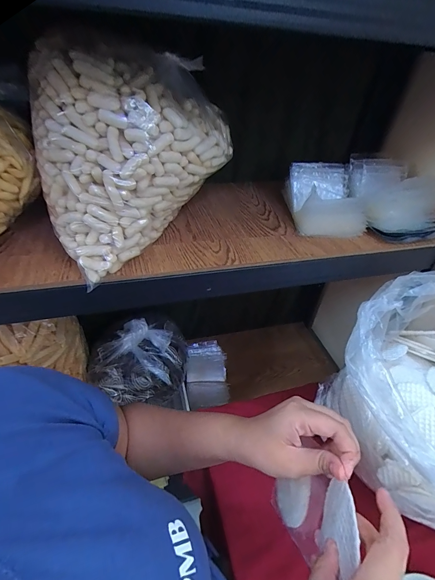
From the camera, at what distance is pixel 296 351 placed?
93.0 centimetres

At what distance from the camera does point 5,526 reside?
0.501ft

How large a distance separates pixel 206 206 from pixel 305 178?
18.9 cm

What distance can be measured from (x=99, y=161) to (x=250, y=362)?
0.69 metres

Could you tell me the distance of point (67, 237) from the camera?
0.36 meters

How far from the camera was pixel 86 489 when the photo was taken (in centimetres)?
19.5

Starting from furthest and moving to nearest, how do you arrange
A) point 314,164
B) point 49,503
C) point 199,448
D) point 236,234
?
point 314,164 → point 236,234 → point 199,448 → point 49,503

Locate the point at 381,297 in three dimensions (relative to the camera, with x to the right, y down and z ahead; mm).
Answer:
(224, 11, 394)

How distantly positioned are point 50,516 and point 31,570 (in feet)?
0.08

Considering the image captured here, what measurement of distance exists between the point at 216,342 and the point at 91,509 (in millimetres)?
656

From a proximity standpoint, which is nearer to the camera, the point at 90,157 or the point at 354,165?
the point at 90,157

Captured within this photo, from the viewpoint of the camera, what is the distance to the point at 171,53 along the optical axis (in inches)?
13.67

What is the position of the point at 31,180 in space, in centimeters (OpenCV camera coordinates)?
(-25.0, -14.8, 38.9)

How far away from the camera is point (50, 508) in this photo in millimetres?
172

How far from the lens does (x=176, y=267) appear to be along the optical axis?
391 millimetres

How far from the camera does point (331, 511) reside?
248mm

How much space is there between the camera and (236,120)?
1.767ft

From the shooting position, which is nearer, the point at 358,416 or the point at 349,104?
the point at 358,416

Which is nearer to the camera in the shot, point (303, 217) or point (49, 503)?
point (49, 503)

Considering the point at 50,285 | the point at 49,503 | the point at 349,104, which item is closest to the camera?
the point at 49,503

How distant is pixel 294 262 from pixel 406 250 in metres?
0.20

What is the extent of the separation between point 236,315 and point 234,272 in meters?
0.54

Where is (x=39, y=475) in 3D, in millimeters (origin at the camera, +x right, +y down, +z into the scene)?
(-110, 115, 179)
